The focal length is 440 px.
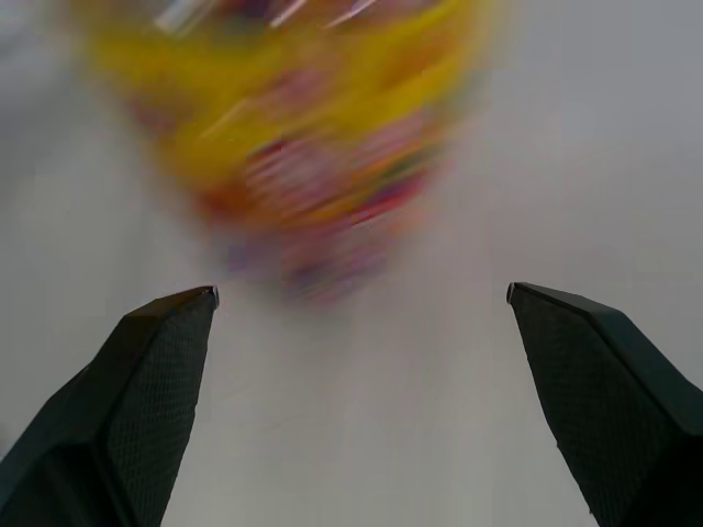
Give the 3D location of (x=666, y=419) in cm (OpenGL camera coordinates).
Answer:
(4.4, -2.1, -5.8)

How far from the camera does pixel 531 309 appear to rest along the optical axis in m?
0.096

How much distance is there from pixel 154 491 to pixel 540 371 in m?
0.076

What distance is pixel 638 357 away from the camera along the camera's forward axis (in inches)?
2.59

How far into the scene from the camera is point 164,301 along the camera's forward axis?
85mm

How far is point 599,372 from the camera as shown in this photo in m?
0.070

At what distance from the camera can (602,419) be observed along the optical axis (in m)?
0.069

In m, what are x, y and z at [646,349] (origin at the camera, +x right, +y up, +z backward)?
(0.048, -0.014, -0.067)

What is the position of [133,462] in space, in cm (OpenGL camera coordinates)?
(-3.1, -2.9, -6.3)

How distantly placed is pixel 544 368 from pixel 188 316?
0.241ft

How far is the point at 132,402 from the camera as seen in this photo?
63 millimetres

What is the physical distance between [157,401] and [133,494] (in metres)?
0.014

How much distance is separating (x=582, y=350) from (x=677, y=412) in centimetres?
1.8

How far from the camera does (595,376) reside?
0.071 m

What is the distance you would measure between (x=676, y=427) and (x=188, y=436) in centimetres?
8.2

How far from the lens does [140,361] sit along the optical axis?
2.60 inches

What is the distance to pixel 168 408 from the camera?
76 mm
